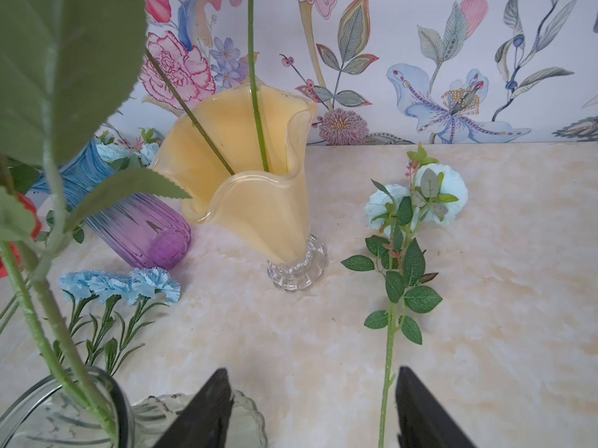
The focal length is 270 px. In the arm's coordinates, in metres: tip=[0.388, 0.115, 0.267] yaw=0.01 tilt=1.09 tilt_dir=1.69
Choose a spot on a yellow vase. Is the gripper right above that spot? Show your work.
Yellow vase: pixel (256, 201)
Going straight down, the gripper lands at: (362, 424)
Offset right in the picture ≈ -0.055 m
Offset up in the picture ≈ 0.130 m
Picture right, in the arm's axes = (cos(yaw), sin(yaw)) = (cos(0.01), sin(0.01)) = (1.000, 0.010)
Picture up, in the arm's axes = (-sin(yaw), cos(yaw)) = (-0.010, 1.000)
Move = offset right * picture right + offset up * picture up = -0.055 * (1.000, 0.010) + 0.130 * (-0.010, 1.000) = (-0.056, 0.129) m
Target = tip + move = (0.388, 0.115) + (-0.056, 0.129) = (0.332, 0.244) m
Length of the move = sqrt((-0.056)^2 + 0.129^2) = 0.141 m
Lined up (within 0.02 m)? 0.141 >= 0.02, so no
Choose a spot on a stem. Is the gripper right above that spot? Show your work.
Stem: pixel (262, 145)
Going straight down, the gripper lands at: (362, 424)
Offset right in the picture ≈ -0.070 m
Offset up in the picture ≈ 0.224 m
Picture right, in the arm's axes = (cos(yaw), sin(yaw)) = (cos(0.01), sin(0.01)) = (1.000, 0.010)
Picture up, in the arm's axes = (-sin(yaw), cos(yaw)) = (-0.010, 1.000)
Move = offset right * picture right + offset up * picture up = -0.070 * (1.000, 0.010) + 0.224 * (-0.010, 1.000) = (-0.072, 0.223) m
Target = tip + move = (0.388, 0.115) + (-0.072, 0.223) = (0.316, 0.338) m
Length of the move = sqrt((-0.072)^2 + 0.223^2) = 0.234 m
Lined up (within 0.02 m)? 0.234 >= 0.02, so no
